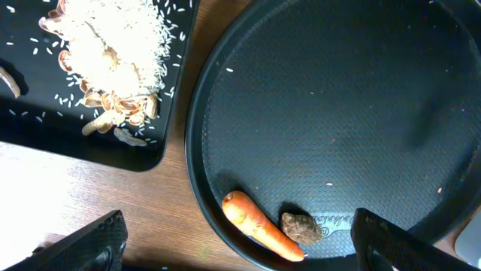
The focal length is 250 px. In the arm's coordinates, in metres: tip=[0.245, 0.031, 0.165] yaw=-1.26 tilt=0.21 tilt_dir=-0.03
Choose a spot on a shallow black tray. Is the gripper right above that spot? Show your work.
Shallow black tray: pixel (54, 135)
Going straight down, the gripper lands at: (229, 125)
Gap right in the picture ≈ -0.175 m
Gap up in the picture ≈ -0.006 m
Picture right, in the arm's axes = (cos(yaw), sin(yaw)) = (cos(-1.26), sin(-1.26)) = (0.306, -0.952)
Picture up, in the arm's axes = (-sin(yaw), cos(yaw)) = (0.952, 0.306)
Move = gap right · picture right + gap up · picture up = -0.175 · (0.306, -0.952) + (-0.006) · (0.952, 0.306) = (-0.059, 0.165) m
New position = tip + move = (0.245, 0.031) + (-0.059, 0.165) = (0.186, 0.196) m
Length of the move = √((-0.059)² + 0.165²) = 0.175 m
Lined up (within 0.02 m)? 0.175 ≥ 0.02, so no
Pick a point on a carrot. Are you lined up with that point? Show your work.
Carrot: pixel (243, 213)
Going straight down, the gripper lands at: (229, 125)
Gap right in the picture ≈ 0.013 m
Gap up in the picture ≈ -0.088 m
Picture right, in the arm's axes = (cos(yaw), sin(yaw)) = (cos(-1.26), sin(-1.26)) = (0.306, -0.952)
Picture up, in the arm's axes = (-sin(yaw), cos(yaw)) = (0.952, 0.306)
Move = gap right · picture right + gap up · picture up = 0.013 · (0.306, -0.952) + (-0.088) · (0.952, 0.306) = (-0.080, -0.039) m
New position = tip + move = (0.245, 0.031) + (-0.080, -0.039) = (0.165, -0.008) m
Length of the move = √((-0.080)² + (-0.039)²) = 0.089 m
Lined up (within 0.02 m)? 0.089 ≥ 0.02, so no
